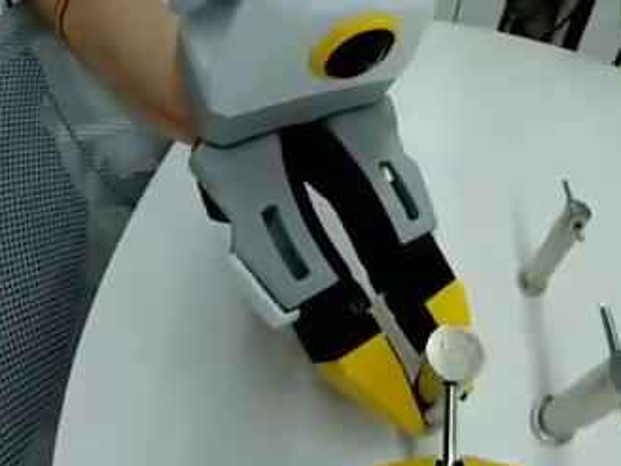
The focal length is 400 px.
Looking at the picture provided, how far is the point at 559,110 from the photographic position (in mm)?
322

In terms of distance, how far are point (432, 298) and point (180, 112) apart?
12.0cm

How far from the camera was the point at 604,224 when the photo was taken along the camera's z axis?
0.740 feet

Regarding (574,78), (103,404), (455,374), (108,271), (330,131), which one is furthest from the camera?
(574,78)

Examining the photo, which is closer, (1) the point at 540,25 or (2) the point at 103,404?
(2) the point at 103,404

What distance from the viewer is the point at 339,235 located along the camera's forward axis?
0.229 m

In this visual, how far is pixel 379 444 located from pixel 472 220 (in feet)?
0.477

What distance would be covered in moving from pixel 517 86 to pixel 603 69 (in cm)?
20.4

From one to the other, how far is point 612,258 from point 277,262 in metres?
0.217

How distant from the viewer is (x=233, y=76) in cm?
10.3

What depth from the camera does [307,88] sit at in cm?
11.8

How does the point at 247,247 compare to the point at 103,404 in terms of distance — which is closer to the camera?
the point at 247,247

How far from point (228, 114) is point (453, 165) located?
0.641 ft

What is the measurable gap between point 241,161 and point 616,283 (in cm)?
22.4

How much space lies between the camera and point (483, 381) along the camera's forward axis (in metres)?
0.166

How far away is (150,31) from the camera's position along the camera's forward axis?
147 millimetres

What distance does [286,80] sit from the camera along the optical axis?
0.359 feet

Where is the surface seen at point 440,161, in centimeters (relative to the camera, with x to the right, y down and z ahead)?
(8.8, -5.1, 26.8)

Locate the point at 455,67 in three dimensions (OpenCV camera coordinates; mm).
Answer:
(136, -174, 368)

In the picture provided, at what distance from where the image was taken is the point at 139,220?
9.77 inches

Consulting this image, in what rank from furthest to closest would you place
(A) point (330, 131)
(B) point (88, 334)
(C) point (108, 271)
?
(C) point (108, 271) → (B) point (88, 334) → (A) point (330, 131)

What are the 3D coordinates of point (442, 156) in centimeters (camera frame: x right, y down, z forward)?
(9.1, -5.6, 27.2)

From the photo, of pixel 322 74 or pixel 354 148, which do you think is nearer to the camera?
pixel 322 74
